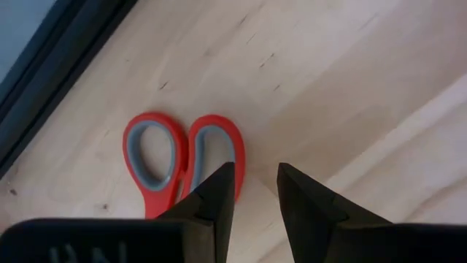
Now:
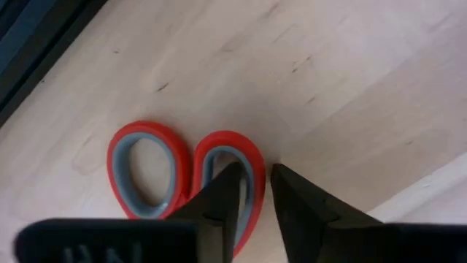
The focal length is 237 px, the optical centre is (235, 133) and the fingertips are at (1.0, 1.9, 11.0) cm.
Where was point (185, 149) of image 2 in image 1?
[183, 131]
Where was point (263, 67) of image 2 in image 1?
[239, 64]
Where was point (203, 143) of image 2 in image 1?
[195, 124]
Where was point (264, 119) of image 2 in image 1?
[242, 104]
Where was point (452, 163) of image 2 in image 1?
[400, 126]
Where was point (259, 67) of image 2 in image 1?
[235, 65]
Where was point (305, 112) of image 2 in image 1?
[274, 97]
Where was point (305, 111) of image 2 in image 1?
[274, 96]
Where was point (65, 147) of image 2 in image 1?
[91, 138]
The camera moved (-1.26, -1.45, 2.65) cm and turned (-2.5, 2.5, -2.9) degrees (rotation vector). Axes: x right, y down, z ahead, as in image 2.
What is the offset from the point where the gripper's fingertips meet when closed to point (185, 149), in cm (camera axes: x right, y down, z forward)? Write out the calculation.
Same point in image 1: (183, 131)
Lens distortion: small
Corrected for the turn = (183, 131) rotated by (2.5, -2.5, 2.9) degrees = (172, 118)
Parallax in y = 118 - 149 = -31 px
Pixels from centre = 118 - 133 = -15 px
Depth = (focal length · move down - pixels from centre · move ahead) / parallax = (237 · (-1.45) - (-15) · 2.65) / (-31) = (-343.65 - (-39.75)) / (-31) = -303.9 / (-31) = 9.8 cm
Right of the camera = (x - centre x) · depth / focal length = (185 - 235) · 9.8 / 237 = -2.1 cm
Down from the camera = (y - centre y) · depth / focal length = (149 - 133) · 9.8 / 237 = 0.7 cm
Offset = (right, down, depth) - fingertips = (-2.1, 0.7, 9.8) - (1.0, 1.9, 11.0) = (-3.1, -1.2, -1.2) cm
Between the fingers? maybe
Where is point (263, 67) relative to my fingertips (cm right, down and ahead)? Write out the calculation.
Same point in image 1: (239, 64)
Lens distortion: small
Corrected for the turn = (239, 64) rotated by (2.5, -2.5, 2.9) degrees = (232, 53)
Parallax in x = 232 - 263 = -31 px
Pixels from centre = 232 - 235 = -3 px
Depth = (focal length · move right - pixels from centre · move ahead) / parallax = (237 · (-1.26) - (-3) · 2.65) / (-31) = (-298.62 - (-7.95)) / (-31) = -290.67 / (-31) = 9.4 cm
Right of the camera = (x - centre x) · depth / focal length = (263 - 235) · 9.4 / 237 = 1.1 cm
Down from the camera = (y - centre y) · depth / focal length = (67 - 133) · 9.4 / 237 = -2.6 cm
Offset = (right, down, depth) - fingertips = (1.1, -2.6, 9.4) - (1.0, 1.9, 11.0) = (0.1, -4.5, -1.6) cm
Between the fingers? no
